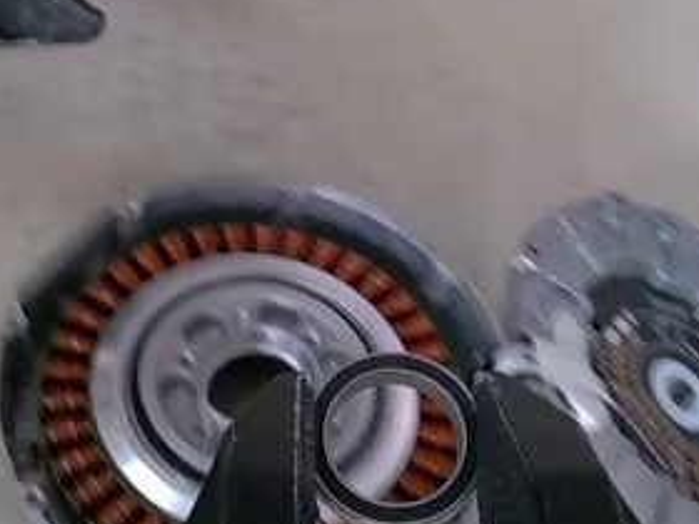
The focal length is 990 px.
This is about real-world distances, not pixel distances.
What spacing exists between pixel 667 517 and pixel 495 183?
0.106 meters

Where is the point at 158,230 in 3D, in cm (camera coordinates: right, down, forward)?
(-3.9, -0.6, 19.8)

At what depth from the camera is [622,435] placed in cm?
19.2

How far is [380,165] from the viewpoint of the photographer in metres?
0.261

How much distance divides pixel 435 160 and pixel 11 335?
13.0cm

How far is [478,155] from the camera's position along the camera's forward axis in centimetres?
27.2

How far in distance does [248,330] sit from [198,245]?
0.022m

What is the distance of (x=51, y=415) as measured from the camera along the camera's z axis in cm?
17.1

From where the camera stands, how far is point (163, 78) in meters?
0.268

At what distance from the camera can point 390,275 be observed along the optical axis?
20.3 centimetres

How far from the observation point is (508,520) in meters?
0.083

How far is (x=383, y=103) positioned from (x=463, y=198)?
1.57 inches

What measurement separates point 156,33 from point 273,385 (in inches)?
8.10

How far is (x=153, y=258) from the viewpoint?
0.637 ft

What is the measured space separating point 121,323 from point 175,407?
0.81 inches

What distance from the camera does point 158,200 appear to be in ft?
0.658

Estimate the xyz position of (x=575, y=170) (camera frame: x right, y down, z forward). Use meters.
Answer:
(0.062, -0.025, 0.275)

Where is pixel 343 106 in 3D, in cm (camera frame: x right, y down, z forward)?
(-0.2, -4.3, 27.5)
